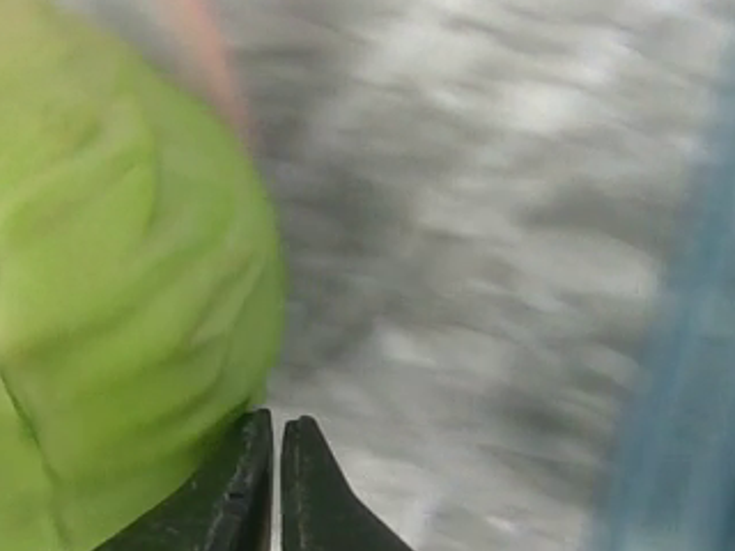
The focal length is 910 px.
farther from camera: point (451,118) than point (148,72)? (Y/N)
Y.

Depth estimate for point (508,549), please. In millimeters, please. Digits only.
195

How far away does point (235,251) sit from the point where this was shot? In millimeters, please. Digits only.
131

